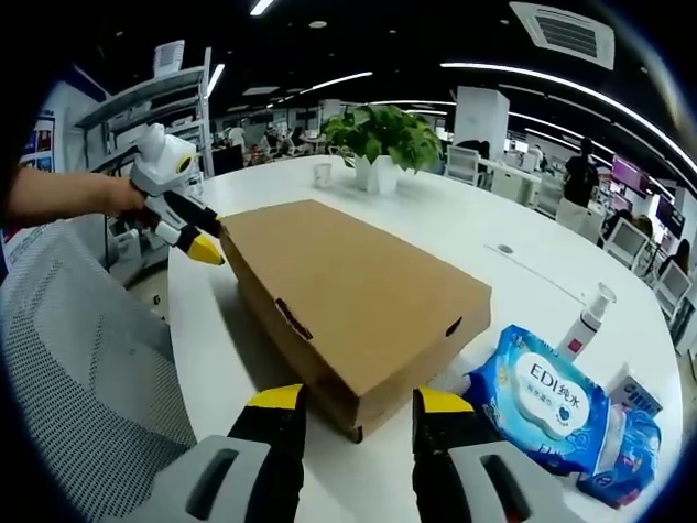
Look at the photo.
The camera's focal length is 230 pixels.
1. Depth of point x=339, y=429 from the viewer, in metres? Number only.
0.157
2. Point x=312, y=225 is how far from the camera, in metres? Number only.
0.262
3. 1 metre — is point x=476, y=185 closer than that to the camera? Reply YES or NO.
NO.
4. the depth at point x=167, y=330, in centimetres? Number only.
24.4
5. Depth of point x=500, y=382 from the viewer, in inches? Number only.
5.9
